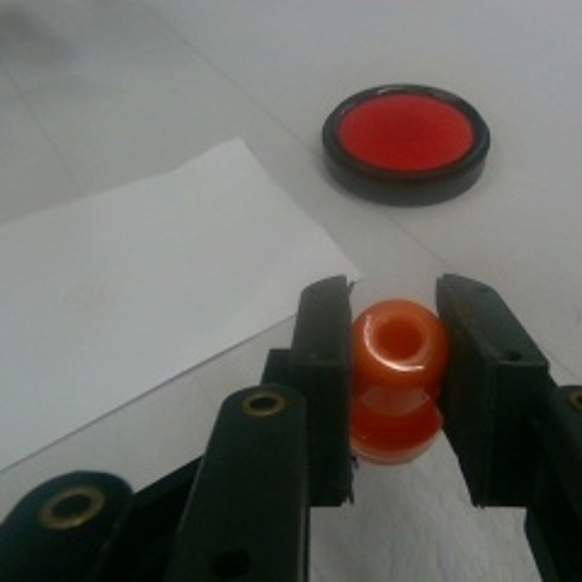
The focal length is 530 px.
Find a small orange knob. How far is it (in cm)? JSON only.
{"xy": [401, 345], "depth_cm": 9.5}
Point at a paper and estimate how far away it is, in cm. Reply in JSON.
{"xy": [44, 321], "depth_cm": 17.7}
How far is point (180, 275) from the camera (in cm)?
18.8
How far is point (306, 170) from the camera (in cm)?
22.3
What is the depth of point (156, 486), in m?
0.07
